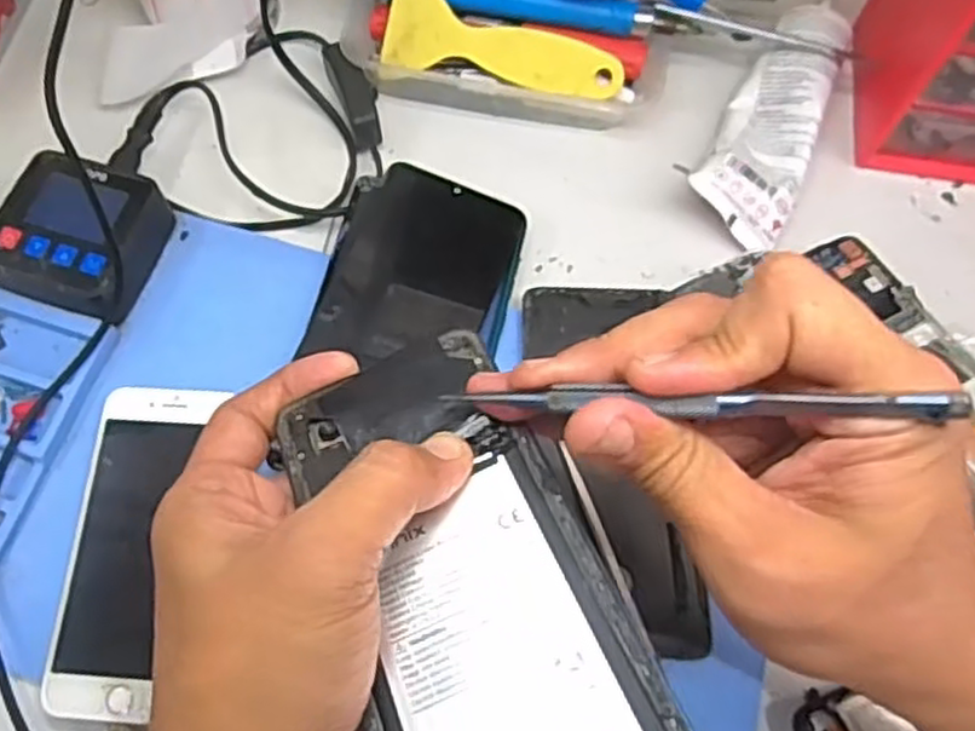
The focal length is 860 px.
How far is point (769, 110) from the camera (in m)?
0.42
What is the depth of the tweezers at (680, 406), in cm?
23.0
